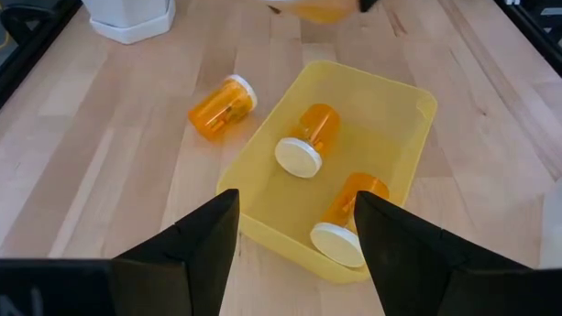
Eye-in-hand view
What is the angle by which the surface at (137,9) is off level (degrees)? ~85°.
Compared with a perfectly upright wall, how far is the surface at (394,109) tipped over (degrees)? ~5°.
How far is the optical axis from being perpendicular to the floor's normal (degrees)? ~54°.
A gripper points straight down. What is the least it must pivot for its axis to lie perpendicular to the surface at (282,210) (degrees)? ~0°.
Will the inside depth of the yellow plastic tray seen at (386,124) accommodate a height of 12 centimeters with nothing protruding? No.
